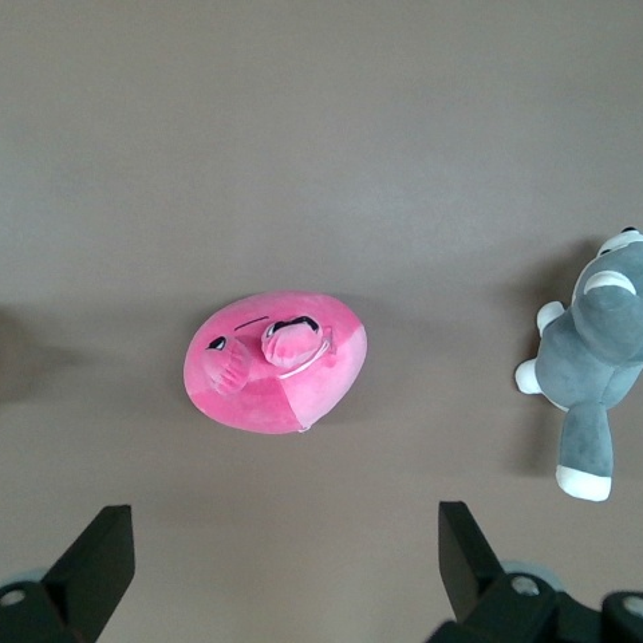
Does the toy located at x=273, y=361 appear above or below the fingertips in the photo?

The toy located at x=273, y=361 appears above the fingertips in the photo.

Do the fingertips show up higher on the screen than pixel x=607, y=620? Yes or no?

Yes.

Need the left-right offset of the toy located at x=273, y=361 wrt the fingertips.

Roughly 0.025 m left.

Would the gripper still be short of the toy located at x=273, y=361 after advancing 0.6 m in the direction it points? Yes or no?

No

